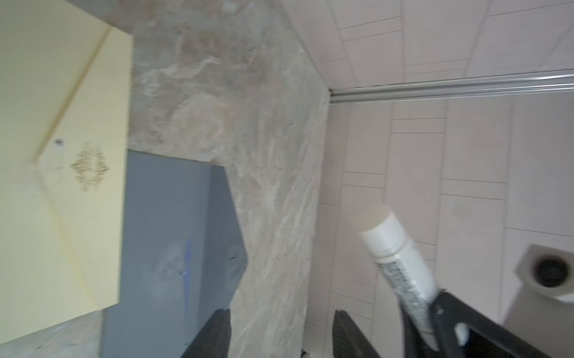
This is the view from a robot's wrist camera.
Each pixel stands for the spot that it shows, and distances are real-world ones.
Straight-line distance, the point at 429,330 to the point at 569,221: 65.3 centimeters.
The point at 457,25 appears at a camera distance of 47.4 centimeters.
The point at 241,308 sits 40.2 centimeters from the camera.
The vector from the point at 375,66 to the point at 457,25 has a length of 18.9 centimeters.
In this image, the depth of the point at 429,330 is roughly 14.2 centimeters.
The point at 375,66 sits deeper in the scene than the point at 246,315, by 22.0 centimeters.
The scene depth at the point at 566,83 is 55.1 centimeters.
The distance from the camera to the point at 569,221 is 53.7 centimeters.
